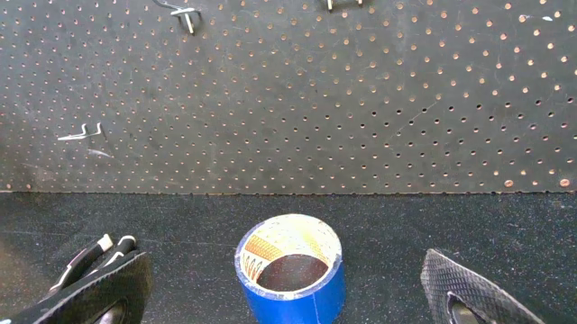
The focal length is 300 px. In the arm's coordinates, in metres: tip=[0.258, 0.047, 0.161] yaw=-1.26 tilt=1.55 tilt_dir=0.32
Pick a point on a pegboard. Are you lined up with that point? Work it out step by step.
Pegboard: at (381, 97)
Going straight down, the gripper lands: below the image
Gap right in the image ~ 0.092 m
Gap up in the image ~ 0.236 m
Image right, in the arm's axes = (cos(yaw), sin(yaw)) = (cos(-1.26), sin(-1.26)) = (0.306, -0.952)
Image up, in the arm's axes = (-sin(yaw), cos(yaw)) = (0.952, 0.306)
Move = gap right * image right + gap up * image up = 0.092 * (0.306, -0.952) + 0.236 * (0.952, 0.306) = (0.253, -0.015) m
Goal = tip + move = (0.258, 0.047) + (0.253, -0.015) = (0.511, 0.032) m
Length of the move = sqrt(0.253**2 + (-0.015)**2) = 0.253 m
Lined up (within 0.02 m)? 0.253 >= 0.02, so no
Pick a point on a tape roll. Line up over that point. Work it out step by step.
Tape roll: at (289, 251)
Going straight down, the gripper lands: below the image
Gap right in the image ~ -0.023 m
Gap up in the image ~ 0.146 m
Image right, in the arm's axes = (cos(yaw), sin(yaw)) = (cos(-1.26), sin(-1.26)) = (0.306, -0.952)
Image up, in the arm's axes = (-sin(yaw), cos(yaw)) = (0.952, 0.306)
Move = gap right * image right + gap up * image up = -0.023 * (0.306, -0.952) + 0.146 * (0.952, 0.306) = (0.132, 0.067) m
Goal = tip + move = (0.258, 0.047) + (0.132, 0.067) = (0.390, 0.114) m
Length of the move = sqrt(0.132**2 + 0.067**2) = 0.148 m
Lined up before moving (within 0.02 m)? 0.148 >= 0.02, so no
